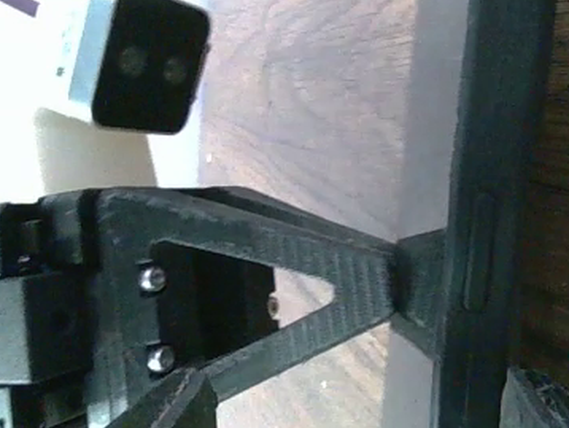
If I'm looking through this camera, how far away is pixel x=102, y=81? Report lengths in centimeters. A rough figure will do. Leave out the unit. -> 18
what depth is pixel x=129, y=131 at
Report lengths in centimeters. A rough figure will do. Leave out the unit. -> 20
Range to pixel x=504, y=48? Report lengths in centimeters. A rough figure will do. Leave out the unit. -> 8
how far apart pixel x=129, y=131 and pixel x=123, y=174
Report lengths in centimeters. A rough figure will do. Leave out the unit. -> 2
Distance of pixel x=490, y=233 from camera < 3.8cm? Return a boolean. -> false
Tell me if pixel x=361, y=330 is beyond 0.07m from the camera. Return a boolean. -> true
